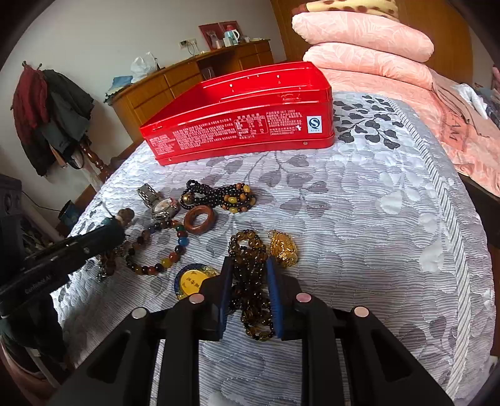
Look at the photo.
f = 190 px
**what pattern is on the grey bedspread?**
It has a quilted texture with leafy branch designs.

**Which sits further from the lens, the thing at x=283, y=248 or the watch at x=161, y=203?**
the watch

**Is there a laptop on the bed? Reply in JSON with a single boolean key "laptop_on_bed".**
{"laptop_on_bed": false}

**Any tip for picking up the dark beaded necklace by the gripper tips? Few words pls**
Lift slowly so it doesn't snag

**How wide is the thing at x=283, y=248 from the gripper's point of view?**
1.9 centimeters

